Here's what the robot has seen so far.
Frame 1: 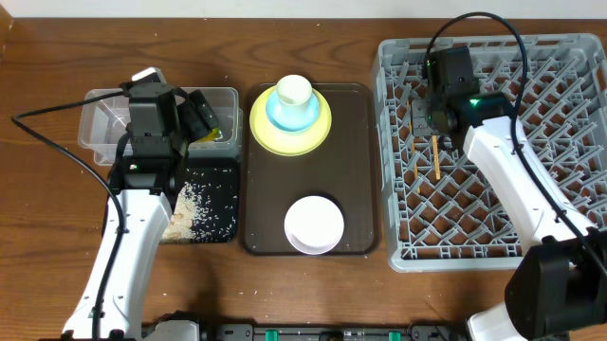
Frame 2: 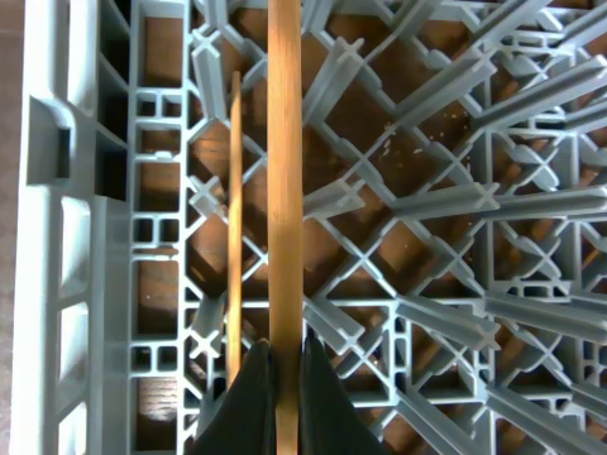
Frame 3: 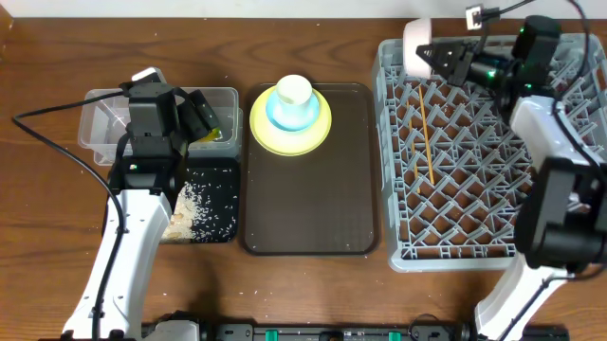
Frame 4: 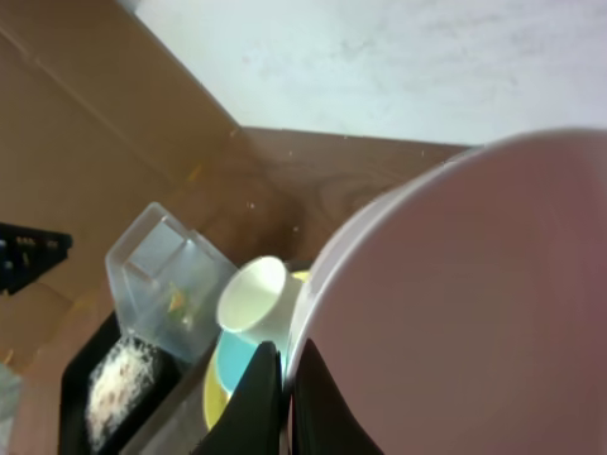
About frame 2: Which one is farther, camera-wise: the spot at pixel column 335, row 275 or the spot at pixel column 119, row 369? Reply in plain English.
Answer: Seen from the camera, of the spot at pixel column 335, row 275 and the spot at pixel column 119, row 369 the further one is the spot at pixel column 335, row 275.
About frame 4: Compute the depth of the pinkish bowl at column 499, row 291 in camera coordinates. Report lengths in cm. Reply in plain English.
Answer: The camera sees the pinkish bowl at column 499, row 291 at a depth of 13.2 centimeters.
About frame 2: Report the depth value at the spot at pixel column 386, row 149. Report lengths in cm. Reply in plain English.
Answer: The estimated depth of the spot at pixel column 386, row 149 from the camera is 24.5 centimeters.
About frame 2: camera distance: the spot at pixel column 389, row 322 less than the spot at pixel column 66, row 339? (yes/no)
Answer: no
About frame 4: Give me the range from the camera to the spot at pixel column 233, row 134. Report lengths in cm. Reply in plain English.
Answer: The camera sees the spot at pixel column 233, row 134 at a depth of 104.9 centimeters.
